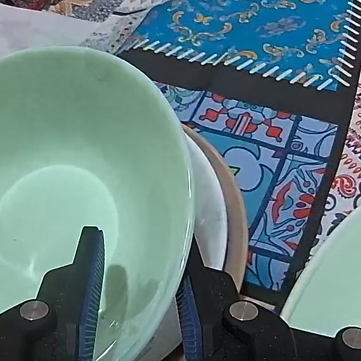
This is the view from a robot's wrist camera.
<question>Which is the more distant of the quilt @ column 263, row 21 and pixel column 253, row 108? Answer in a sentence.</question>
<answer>Between the quilt @ column 263, row 21 and pixel column 253, row 108, the one lying at greater depth is the quilt @ column 263, row 21.</answer>
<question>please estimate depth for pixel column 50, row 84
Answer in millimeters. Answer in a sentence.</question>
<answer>The distance from the camera to pixel column 50, row 84 is 148 millimeters.</answer>
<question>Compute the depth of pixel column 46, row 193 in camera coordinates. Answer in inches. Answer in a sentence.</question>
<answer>Looking through the camera, pixel column 46, row 193 is about 6.3 inches away.</answer>
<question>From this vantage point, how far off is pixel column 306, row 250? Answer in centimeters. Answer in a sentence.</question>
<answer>Pixel column 306, row 250 sits 17.6 centimeters from the camera.</answer>
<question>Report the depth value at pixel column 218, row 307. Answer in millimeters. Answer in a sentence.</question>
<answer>From the viewpoint of this photo, pixel column 218, row 307 is 85 millimeters away.</answer>
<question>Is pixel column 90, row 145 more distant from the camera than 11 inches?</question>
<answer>No</answer>
